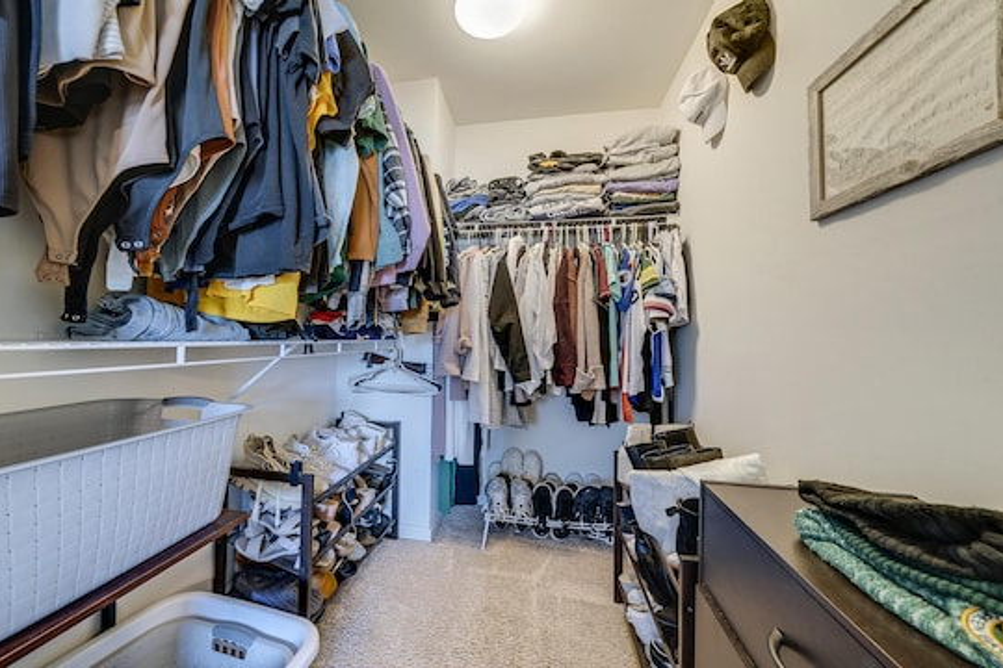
Let me know the depth of the shoe rack at pixel (314,526). Tell me briefly.
The estimated depth of the shoe rack at pixel (314,526) from the camera is 6.1 ft.
camera to point (181,102) longer than camera to the clothes hanger at pixel (394,377)? (Y/N)
N.
please estimate depth for point (496,203)
Tell me briefly.
Point (496,203) is at a depth of 9.0 ft.
